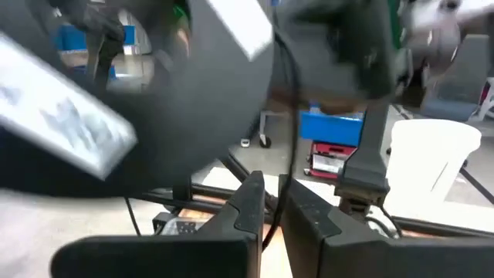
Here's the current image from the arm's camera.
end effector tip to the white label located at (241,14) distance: 3 inches
